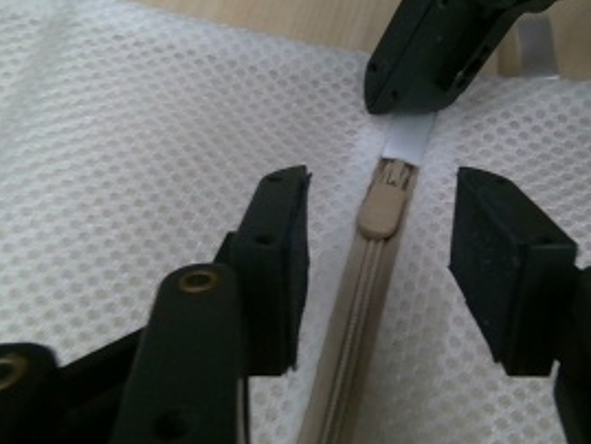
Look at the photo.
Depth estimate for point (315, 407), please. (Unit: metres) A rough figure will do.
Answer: Somewhere near 0.11m.
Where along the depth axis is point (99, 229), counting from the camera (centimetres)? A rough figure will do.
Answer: Close to 13cm.
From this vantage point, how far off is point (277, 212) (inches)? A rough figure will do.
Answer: That's 3in.
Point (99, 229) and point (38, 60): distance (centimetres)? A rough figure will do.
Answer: My estimate is 6cm.
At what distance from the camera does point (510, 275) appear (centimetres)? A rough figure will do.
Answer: It's 7cm away.
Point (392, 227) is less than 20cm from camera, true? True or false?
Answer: True
